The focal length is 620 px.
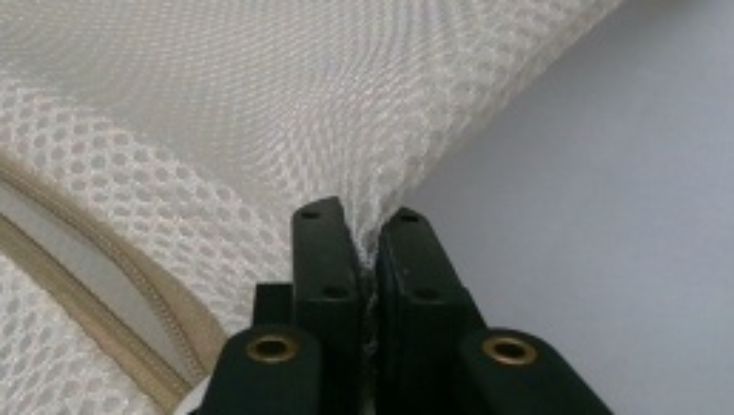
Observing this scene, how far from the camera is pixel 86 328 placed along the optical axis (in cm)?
10.7

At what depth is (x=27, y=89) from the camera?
0.441ft

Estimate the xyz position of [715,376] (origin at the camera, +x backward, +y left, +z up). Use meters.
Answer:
(-0.154, -0.082, -0.040)

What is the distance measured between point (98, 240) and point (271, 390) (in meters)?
0.07

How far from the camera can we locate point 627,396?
0.497ft

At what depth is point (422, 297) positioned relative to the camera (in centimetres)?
7.8

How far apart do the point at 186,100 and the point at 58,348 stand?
8.5 centimetres

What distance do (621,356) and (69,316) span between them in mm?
127

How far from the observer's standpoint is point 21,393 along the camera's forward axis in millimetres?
103

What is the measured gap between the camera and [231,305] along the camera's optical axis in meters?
0.10

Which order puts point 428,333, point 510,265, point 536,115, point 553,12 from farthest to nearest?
point 536,115 → point 510,265 → point 553,12 → point 428,333

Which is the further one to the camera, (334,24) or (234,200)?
(334,24)

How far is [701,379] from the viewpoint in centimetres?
15.4

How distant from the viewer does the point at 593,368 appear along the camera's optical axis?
155mm

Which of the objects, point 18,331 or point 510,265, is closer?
point 18,331

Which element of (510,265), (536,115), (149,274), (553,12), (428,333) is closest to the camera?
(428,333)

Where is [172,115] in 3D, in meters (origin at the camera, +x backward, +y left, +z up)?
(-0.164, 0.053, 0.025)

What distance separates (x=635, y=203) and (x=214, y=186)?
0.408ft

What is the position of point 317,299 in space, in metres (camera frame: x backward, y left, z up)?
(-0.076, 0.006, -0.011)

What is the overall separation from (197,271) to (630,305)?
0.11 meters

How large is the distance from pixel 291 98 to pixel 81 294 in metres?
0.08

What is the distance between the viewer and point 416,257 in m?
0.09

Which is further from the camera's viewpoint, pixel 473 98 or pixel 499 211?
pixel 499 211
